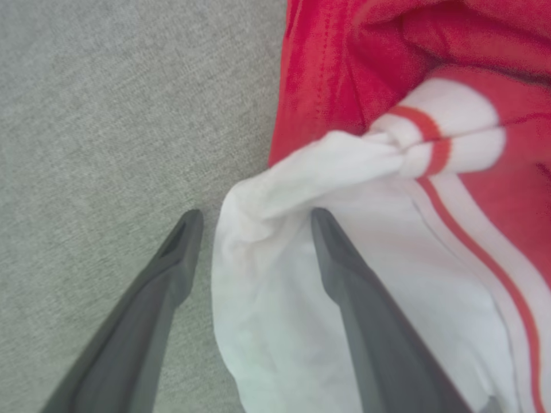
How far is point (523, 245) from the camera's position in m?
0.092

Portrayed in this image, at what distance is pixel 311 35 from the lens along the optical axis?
94mm

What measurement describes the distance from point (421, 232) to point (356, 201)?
0.025m

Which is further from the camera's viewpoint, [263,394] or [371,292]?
[263,394]

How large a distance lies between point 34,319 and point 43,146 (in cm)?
7.7

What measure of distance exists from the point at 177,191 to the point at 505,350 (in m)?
0.128

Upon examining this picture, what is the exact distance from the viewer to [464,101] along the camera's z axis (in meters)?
0.066

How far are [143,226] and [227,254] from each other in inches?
1.52

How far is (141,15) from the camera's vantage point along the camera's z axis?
0.368 ft

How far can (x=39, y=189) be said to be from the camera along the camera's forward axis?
0.382 ft

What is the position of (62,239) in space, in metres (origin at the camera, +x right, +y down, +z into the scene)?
(-0.091, 0.014, 0.115)

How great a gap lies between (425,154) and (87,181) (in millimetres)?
124

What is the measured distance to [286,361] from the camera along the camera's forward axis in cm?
10.6

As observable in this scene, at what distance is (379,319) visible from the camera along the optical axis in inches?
2.61

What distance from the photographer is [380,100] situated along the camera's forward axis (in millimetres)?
87

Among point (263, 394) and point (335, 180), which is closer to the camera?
point (335, 180)

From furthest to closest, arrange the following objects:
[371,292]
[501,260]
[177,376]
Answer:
[177,376] → [501,260] → [371,292]

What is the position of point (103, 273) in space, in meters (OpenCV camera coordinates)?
(-0.071, 0.028, 0.113)

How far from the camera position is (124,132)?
112 mm

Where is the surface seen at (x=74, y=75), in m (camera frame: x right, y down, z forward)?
(-0.088, -0.057, 0.115)

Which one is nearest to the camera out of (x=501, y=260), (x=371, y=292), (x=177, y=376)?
(x=371, y=292)

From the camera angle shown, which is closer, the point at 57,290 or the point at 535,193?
the point at 535,193
